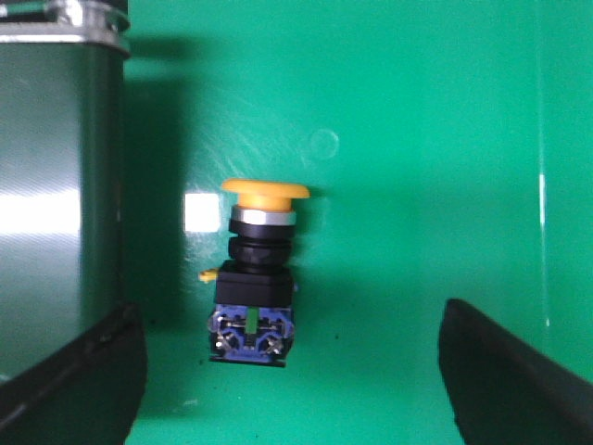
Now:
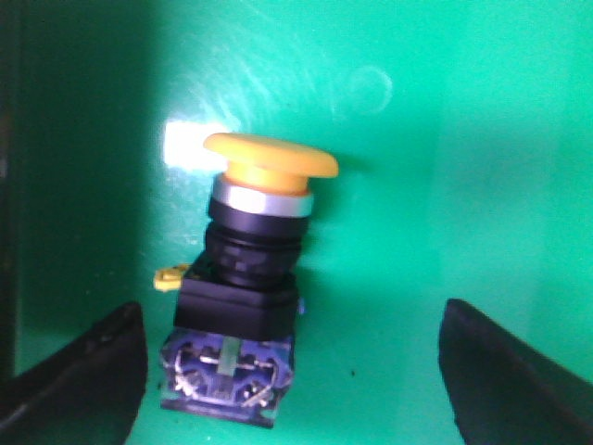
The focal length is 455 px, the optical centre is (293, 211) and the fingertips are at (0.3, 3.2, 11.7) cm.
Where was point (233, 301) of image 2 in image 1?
[251, 283]
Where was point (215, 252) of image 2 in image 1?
[237, 253]
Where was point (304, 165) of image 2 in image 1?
[288, 192]
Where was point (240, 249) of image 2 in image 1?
[253, 249]
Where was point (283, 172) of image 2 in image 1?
[276, 197]
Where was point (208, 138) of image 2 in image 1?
[226, 183]
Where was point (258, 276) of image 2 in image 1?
[265, 265]
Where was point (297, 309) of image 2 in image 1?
[292, 287]
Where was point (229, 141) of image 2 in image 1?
[238, 181]
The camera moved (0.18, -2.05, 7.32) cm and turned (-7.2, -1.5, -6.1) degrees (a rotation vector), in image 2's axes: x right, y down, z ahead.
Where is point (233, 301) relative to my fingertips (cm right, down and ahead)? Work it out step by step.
Match in image 1: (251, 283)
Lens distortion: small
Without the rotation = (251, 283) rotated by (7.2, 1.5, 6.1) degrees = (259, 221)
Parallax in y = 221 - 301 = -80 px
Pixels from centre = 221 - 211 = 10 px
Depth = (focal length × move down - pixels from centre × move ahead) / parallax = (455 × (-2.05) - 10 × 7.32) / (-80) = (-932.75 - 73.2) / (-80) = -1005.95 / (-80) = 12.6 cm
Right of the camera = (x - centre x) × depth / focal length = (233 - 293) × 12.6 / 455 = -1.7 cm
Down from the camera = (y - centre y) × depth / focal length = (301 - 211) × 12.6 / 455 = 2.5 cm
From the fingertips = (right, down, depth) - fingertips = (-1.7, 2.5, 12.6) - (0.3, 3.2, 11.7) = (-2.0, -0.7, 0.9) cm
Between the fingers? maybe
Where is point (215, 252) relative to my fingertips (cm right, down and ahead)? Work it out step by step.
Match in image 1: (237, 253)
Lens distortion: small
Without the rotation = (237, 253) rotated by (7.2, 1.5, 6.1) degrees = (248, 190)
Parallax in y = 190 - 252 = -62 px
Pixels from centre = 190 - 211 = -21 px
Depth = (focal length × move down - pixels from centre × move ahead) / parallax = (455 × (-2.05) - (-21) × 7.32) / (-62) = (-932.75 - (-153.72)) / (-62) = -779.03 / (-62) = 12.6 cm
Right of the camera = (x - centre x) × depth / focal length = (215 - 293) × 12.6 / 455 = -2.2 cm
Down from the camera = (y - centre y) × depth / focal length = (252 - 211) × 12.6 / 455 = 1.1 cm
From the fingertips = (right, down, depth) - fingertips = (-2.2, 1.1, 12.6) - (0.3, 3.2, 11.7) = (-2.5, -2.1, 0.9) cm
Between the fingers? no
